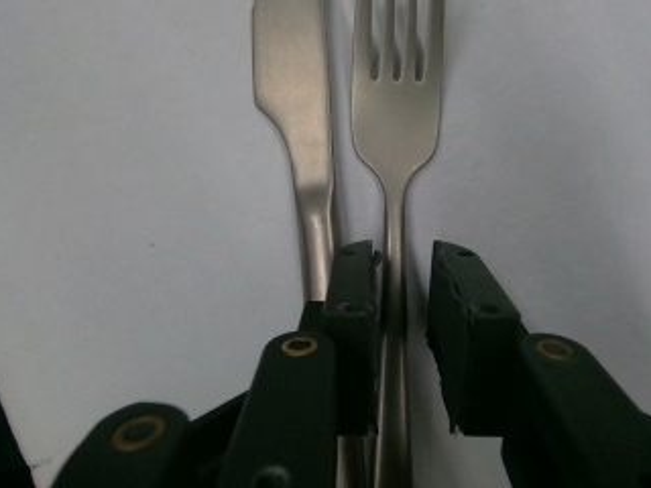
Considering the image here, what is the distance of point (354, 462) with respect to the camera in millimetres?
88

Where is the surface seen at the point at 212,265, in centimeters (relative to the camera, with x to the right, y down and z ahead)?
(-2.8, 0.5, 11.4)

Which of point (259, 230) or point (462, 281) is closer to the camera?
point (462, 281)

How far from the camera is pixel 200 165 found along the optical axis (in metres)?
0.12

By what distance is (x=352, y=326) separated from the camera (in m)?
0.07

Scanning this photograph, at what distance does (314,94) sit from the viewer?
0.11 metres

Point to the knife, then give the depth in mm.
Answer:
(296, 123), 114 mm

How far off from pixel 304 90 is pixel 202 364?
74mm

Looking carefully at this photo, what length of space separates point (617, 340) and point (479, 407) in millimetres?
63

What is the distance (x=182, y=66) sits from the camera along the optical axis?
118 mm

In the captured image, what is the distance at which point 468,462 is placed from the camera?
0.11 meters

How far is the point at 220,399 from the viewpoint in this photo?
112 mm

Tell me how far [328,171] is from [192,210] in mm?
36

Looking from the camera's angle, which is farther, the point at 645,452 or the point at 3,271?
the point at 3,271

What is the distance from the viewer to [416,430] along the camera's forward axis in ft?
0.34

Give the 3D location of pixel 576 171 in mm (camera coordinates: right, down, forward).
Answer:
(66, -19, 111)

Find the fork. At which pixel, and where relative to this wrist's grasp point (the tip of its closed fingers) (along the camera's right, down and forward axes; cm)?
[395,112], offset (0.1, -4.0, 0.2)
